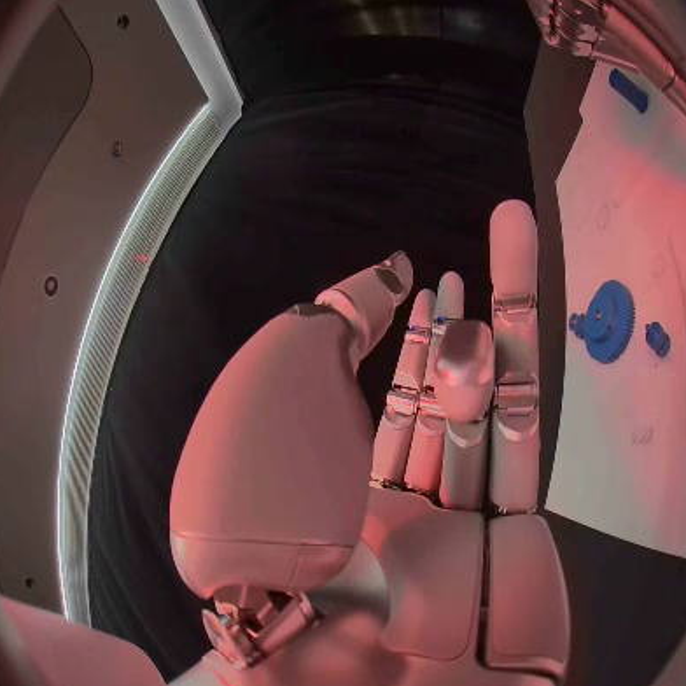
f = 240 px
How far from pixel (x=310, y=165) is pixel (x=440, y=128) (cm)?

50.1 cm.

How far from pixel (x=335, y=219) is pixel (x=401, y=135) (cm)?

38.0 cm.

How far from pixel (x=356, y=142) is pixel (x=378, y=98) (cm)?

26.7 cm.

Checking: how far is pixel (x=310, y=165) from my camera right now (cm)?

82.3 cm.

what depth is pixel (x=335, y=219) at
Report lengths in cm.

72.5 cm.

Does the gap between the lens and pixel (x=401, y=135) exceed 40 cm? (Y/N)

Y.

